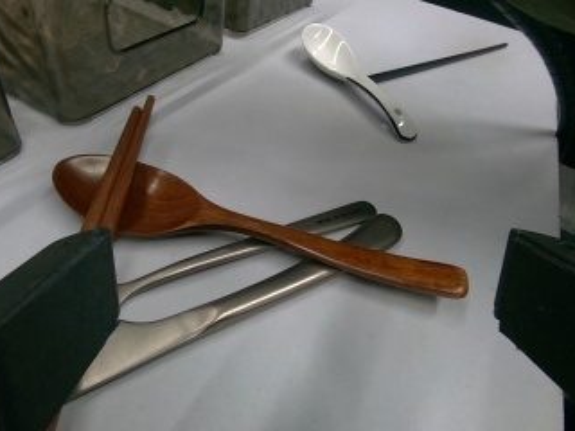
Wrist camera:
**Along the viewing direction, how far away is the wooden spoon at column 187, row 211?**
The wooden spoon at column 187, row 211 sits about 17.0 centimeters away.

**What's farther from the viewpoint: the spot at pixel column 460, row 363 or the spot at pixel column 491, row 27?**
The spot at pixel column 491, row 27, I'd say.

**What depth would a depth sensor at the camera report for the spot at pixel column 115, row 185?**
Around 16.5 centimeters.

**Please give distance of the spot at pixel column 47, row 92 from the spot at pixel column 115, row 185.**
Close to 8.2 centimeters.

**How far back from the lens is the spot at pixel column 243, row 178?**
I'd estimate 21.1 centimeters.

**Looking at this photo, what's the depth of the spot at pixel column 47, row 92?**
Close to 20.0 centimeters.

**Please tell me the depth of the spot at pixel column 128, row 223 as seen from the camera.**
Around 16.3 centimeters.

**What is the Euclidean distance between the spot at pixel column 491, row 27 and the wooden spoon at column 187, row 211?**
47.5 centimeters or so.

